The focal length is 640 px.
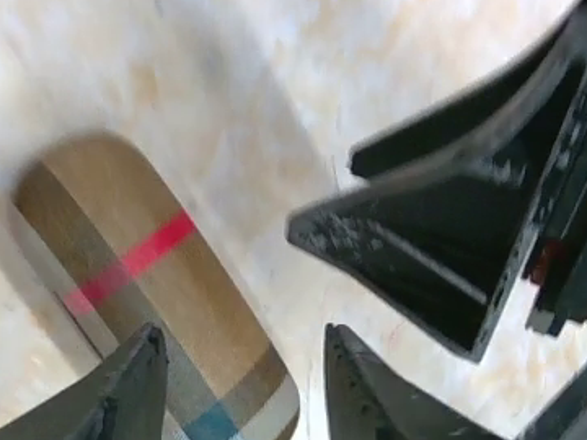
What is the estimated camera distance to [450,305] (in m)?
0.21

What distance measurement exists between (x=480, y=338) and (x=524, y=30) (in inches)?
11.23

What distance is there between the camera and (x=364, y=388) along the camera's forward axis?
104 millimetres

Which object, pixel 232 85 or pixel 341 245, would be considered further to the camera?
pixel 232 85

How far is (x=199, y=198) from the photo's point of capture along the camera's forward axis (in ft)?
0.95

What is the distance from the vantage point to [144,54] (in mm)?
284

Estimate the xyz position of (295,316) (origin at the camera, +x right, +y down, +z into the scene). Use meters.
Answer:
(0.001, 0.047, 0.310)

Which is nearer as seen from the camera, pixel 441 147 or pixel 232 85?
pixel 441 147

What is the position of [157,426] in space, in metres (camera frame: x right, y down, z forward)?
(-0.030, 0.045, 0.134)

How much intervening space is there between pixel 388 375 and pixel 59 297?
180 mm

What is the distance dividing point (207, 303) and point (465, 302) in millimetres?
95

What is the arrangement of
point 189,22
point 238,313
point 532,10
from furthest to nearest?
point 532,10 → point 189,22 → point 238,313

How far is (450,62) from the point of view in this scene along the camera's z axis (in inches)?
15.13

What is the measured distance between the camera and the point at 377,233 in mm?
213

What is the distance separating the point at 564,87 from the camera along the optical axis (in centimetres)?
16.8

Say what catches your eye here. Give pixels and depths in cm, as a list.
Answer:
- case (144, 276): 22.9 cm

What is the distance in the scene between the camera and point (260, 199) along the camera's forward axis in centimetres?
30.7

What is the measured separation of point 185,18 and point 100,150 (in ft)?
0.30
